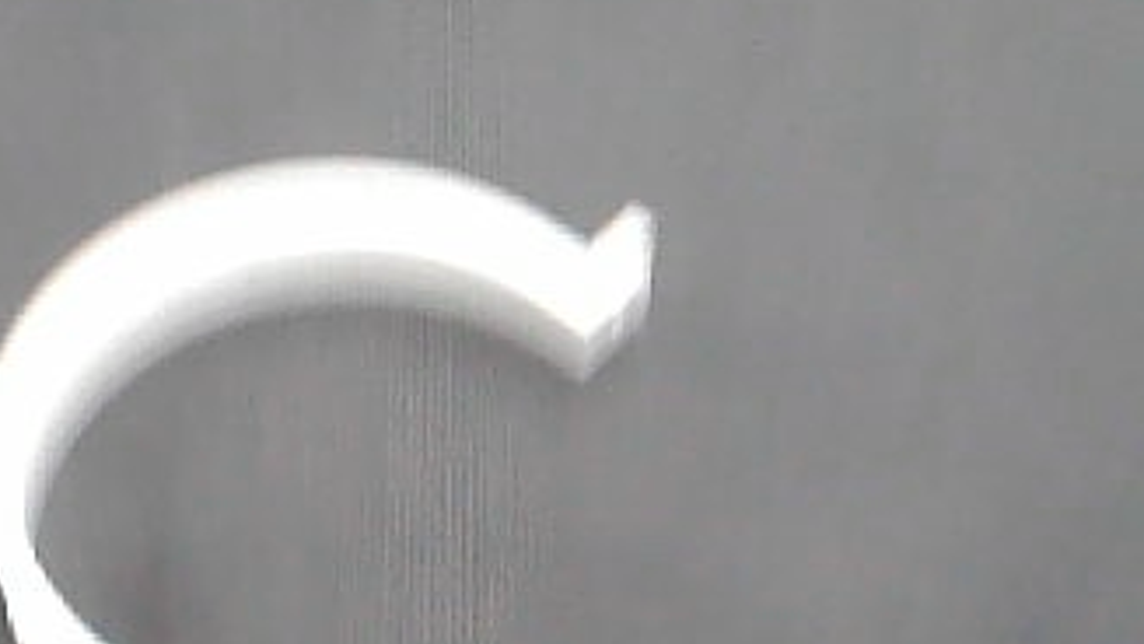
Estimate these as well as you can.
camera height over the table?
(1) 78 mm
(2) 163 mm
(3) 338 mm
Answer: 3
